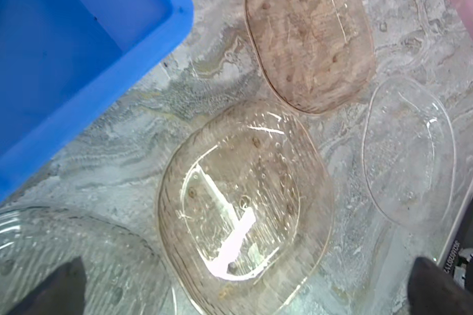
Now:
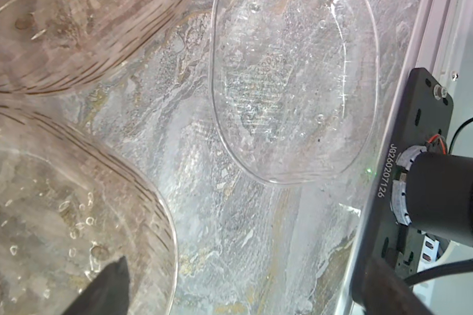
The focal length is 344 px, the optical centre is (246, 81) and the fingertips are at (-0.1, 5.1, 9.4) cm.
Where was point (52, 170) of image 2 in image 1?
[282, 153]
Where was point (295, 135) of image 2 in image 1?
[394, 198]
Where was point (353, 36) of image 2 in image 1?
[438, 150]
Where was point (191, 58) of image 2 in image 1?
[348, 124]
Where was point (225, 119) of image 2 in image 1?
[359, 166]
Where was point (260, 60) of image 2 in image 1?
[382, 141]
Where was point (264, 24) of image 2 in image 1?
[387, 121]
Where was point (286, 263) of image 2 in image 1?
[375, 285]
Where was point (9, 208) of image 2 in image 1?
[262, 163]
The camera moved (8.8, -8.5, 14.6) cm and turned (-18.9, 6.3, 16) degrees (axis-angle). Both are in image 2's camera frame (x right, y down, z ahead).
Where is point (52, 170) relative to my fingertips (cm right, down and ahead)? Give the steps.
Same point in image 1: (282, 153)
Lens distortion: small
Without the rotation = (282, 153) rotated by (18.9, -6.3, -16) degrees = (246, 32)
Disparity in x = 246 - 52 = 194 px
Pixels from centre = 246 - 246 = 0 px
Depth = (focal length * move right - pixels from centre * move ahead) / disparity = (344 * 8.8 - 0 * 14.6) / 194 = (3027.2 - 0) / 194 = 3027.2 / 194 = 15.6 cm
Right of the camera: about -8.9 cm
Down from the camera: about 3.8 cm
Offset = (right, down, depth) - fingertips = (-8.9, 3.8, 15.6) - (-0.1, 5.1, 9.4) = (-8.8, -1.3, 6.2) cm
Between the fingers? no
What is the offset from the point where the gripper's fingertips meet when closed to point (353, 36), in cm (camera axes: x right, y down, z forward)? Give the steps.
Same point in image 1: (438, 150)
Lens distortion: small, but non-square pixels can throw off triangulation
Estimated depth: about 27.9 cm
Right of the camera: about 8.7 cm
Down from the camera: about -3.4 cm
Offset = (right, down, depth) - fingertips = (8.7, -3.4, 27.9) - (-0.1, 5.1, 9.4) = (8.8, -8.5, 18.5) cm
Between the fingers? no
